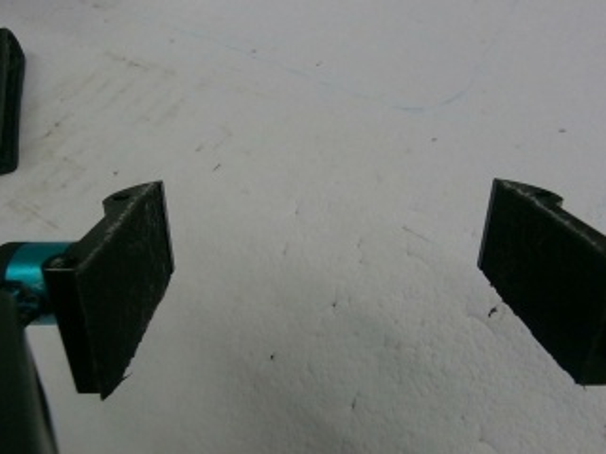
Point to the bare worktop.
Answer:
[347,122]

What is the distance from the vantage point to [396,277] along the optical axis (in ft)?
0.490

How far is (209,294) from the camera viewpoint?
0.477 ft

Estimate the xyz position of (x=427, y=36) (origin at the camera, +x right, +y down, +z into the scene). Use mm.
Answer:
(71, -109, 236)

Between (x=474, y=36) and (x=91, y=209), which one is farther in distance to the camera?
(x=474, y=36)

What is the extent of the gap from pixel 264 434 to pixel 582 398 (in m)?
0.097

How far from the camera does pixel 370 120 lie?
19.6 cm

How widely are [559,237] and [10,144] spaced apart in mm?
207

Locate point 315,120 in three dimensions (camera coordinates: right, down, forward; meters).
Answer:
(0.006, -0.051, 0.196)

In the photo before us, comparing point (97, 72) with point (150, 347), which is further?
point (97, 72)

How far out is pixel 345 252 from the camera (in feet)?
0.509

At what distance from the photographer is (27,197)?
17.0 centimetres

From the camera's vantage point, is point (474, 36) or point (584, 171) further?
point (474, 36)

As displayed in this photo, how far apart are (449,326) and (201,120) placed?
142 mm

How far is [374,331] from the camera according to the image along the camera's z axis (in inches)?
5.43

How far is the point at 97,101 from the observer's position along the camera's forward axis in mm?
205

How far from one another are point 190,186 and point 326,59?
0.356 feet

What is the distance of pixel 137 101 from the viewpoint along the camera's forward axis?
205 mm
